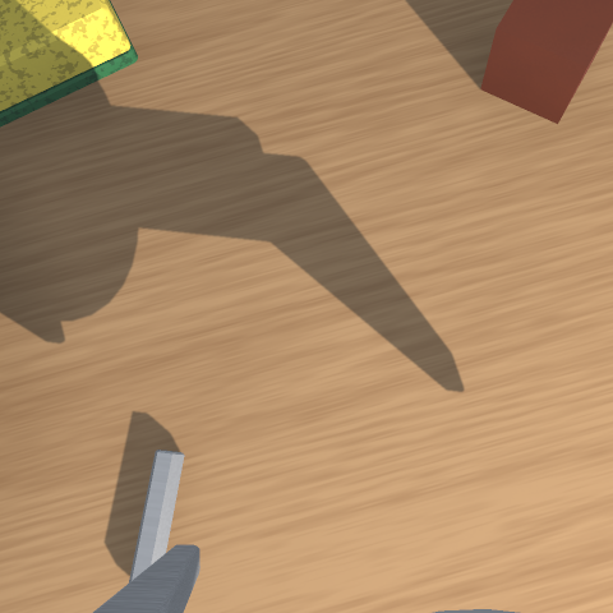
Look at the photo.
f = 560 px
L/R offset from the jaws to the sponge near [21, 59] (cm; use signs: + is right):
-14
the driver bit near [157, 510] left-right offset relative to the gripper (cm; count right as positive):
-8
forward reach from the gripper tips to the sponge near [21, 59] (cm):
9
